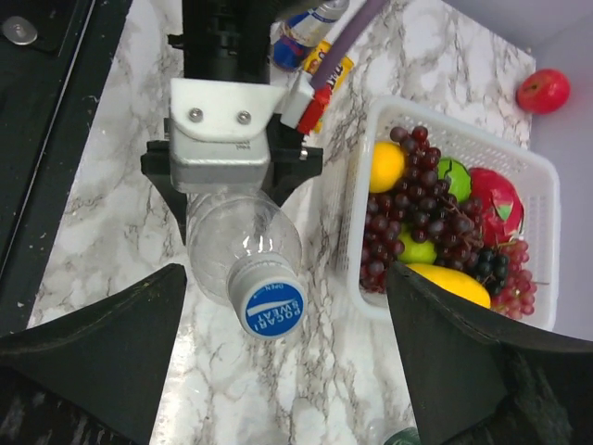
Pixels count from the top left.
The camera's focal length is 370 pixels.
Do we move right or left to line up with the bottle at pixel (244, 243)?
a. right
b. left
b
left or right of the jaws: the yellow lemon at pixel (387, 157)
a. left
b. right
b
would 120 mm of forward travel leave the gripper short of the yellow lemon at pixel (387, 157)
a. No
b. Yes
b
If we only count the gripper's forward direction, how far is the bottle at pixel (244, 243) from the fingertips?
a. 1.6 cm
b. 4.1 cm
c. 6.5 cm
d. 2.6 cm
d
